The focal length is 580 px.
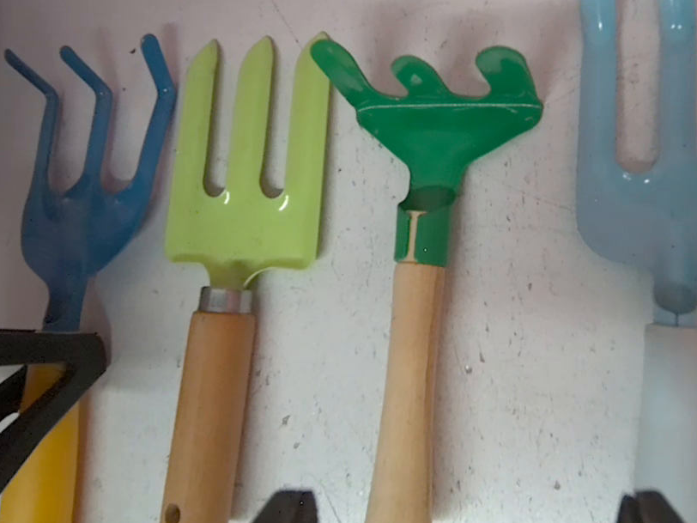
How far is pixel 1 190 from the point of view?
0.315 meters

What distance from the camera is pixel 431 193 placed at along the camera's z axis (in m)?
0.203

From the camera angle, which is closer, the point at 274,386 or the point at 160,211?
the point at 274,386

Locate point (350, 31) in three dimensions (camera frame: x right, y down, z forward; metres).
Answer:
(0.002, -0.087, 0.231)

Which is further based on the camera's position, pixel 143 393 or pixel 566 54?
pixel 143 393

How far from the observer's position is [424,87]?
190mm

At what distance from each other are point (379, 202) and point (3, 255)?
0.189 m

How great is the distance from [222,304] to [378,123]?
8.5cm

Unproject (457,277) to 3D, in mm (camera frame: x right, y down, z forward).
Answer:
(40, 5, 206)

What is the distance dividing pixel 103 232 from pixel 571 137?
0.201 metres

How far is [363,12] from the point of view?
22.9cm

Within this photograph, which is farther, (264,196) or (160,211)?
(160,211)

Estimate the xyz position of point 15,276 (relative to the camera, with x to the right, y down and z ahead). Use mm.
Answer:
(-145, 3, 307)

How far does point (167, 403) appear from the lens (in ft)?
0.868

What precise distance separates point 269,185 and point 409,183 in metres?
0.062

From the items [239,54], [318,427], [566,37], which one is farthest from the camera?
[239,54]

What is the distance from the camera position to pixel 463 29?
0.683 feet

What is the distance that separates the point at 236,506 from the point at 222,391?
0.152 ft

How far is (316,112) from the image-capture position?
23.3 centimetres

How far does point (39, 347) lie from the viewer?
24.4 cm

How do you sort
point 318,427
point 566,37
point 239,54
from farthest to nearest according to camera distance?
point 239,54 > point 318,427 > point 566,37

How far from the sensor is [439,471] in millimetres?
208

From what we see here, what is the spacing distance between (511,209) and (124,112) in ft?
0.598
